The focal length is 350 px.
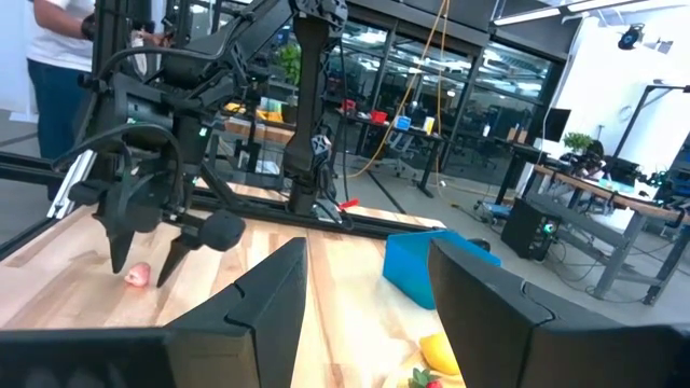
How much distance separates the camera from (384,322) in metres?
0.470

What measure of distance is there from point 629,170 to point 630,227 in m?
0.510

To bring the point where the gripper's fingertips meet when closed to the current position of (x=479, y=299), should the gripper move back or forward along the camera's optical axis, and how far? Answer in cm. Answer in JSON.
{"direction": "back", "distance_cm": 3.3}

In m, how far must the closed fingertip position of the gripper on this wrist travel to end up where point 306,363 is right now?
0.309

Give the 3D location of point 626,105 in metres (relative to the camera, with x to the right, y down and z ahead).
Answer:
(3.507, -1.084, 4.260)

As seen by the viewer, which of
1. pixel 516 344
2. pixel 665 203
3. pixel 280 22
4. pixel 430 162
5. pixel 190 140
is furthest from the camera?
pixel 430 162

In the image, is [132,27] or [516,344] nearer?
[516,344]

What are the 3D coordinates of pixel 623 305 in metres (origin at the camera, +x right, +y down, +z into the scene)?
(2.386, 0.954, 2.932)

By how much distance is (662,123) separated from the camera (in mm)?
3898

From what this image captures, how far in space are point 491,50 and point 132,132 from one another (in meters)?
5.244

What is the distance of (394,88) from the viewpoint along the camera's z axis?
14.924 ft

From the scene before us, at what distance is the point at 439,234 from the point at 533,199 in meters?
3.438

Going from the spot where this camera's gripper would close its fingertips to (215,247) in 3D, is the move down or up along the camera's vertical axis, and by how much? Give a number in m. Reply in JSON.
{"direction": "down", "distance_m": 0.043}

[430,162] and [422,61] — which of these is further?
[430,162]

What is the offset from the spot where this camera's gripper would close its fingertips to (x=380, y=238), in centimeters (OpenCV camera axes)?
(6.9, 7.8, 62.9)

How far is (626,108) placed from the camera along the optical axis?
13.959 feet

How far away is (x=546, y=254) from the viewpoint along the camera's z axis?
3492 mm

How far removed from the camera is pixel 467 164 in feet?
16.456

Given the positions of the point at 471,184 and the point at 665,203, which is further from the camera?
the point at 471,184

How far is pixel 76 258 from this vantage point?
1.418 feet

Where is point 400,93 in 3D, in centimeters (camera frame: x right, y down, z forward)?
(76.0, -130.5, 456.7)

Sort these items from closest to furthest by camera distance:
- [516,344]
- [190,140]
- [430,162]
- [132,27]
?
[516,344], [190,140], [132,27], [430,162]

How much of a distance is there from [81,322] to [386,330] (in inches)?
13.36

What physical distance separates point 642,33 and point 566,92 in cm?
95.9

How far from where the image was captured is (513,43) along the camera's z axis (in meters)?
4.658

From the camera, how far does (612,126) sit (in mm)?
4340

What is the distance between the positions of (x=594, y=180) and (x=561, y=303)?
12.500 ft
